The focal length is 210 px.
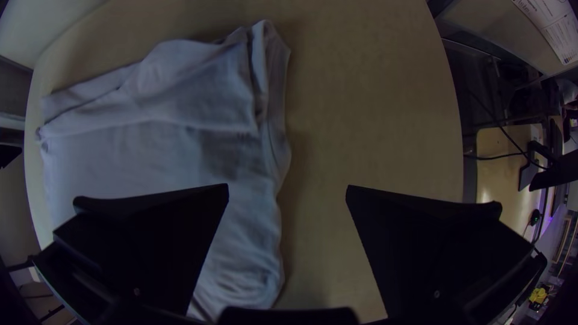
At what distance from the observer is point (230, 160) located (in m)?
0.237

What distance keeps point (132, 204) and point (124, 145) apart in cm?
26.5

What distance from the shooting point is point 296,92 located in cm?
24.6

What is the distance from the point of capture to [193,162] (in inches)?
9.22

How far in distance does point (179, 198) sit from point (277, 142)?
17.4cm

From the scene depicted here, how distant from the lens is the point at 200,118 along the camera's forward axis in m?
0.234

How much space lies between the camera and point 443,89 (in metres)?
0.250

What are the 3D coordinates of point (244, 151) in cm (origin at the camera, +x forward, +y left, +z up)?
(23.8, 5.0, -1.6)

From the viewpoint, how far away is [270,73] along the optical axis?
0.238 m

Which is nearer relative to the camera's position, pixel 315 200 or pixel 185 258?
pixel 185 258

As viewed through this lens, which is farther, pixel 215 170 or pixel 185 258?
pixel 215 170

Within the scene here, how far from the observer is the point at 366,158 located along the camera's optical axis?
24.1cm

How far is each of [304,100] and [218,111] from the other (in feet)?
0.341

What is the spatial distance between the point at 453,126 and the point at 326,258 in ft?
0.885

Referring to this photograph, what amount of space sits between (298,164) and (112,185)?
28.9 cm

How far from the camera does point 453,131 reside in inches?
9.64

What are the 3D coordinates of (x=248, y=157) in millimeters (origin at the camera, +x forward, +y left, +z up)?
(237, 45, -24)

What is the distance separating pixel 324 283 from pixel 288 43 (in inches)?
12.89

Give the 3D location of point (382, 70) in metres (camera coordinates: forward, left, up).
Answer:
(0.250, -0.128, 0.091)

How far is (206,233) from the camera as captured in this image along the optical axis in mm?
84

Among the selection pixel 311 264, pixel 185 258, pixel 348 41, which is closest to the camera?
pixel 185 258

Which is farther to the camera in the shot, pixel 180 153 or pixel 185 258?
pixel 180 153

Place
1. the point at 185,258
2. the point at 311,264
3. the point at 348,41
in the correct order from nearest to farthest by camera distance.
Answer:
the point at 185,258, the point at 311,264, the point at 348,41
